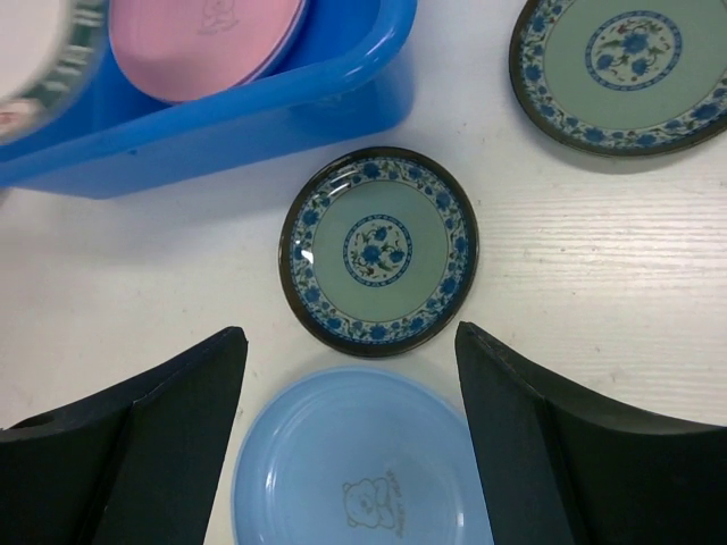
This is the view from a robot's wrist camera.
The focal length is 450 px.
Once the photo is flipped top to bottom, which side of the frame holds the pink plate at (183,50), right or left?
Left
If you were aiming the camera, would you swing it left or right to put the pink plate at (183,50) dead centre?
Left
